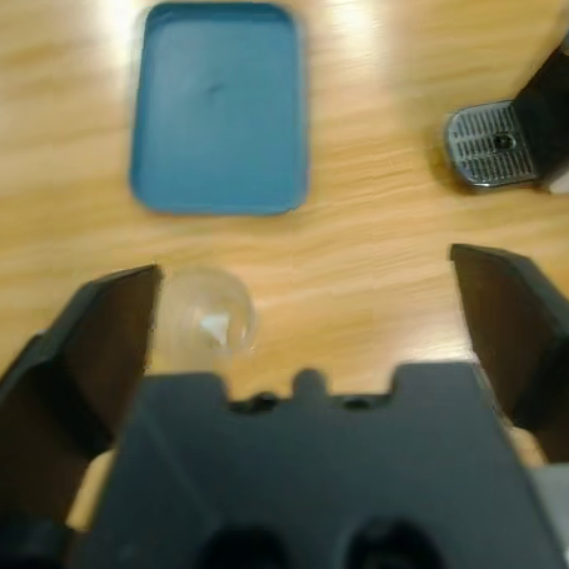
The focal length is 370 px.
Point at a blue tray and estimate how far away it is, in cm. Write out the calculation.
Location: (219, 146)
Edge pixels: (136, 108), (305, 108)
Span in the image = 305 - 136 = 169 px
Real span: about 17.0 cm
Distance = focal length * real span / span in the image = 370 * 17.0 / 169 = 37.2 cm
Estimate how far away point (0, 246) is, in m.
0.34
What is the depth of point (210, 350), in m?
0.33
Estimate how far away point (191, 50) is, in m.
0.39
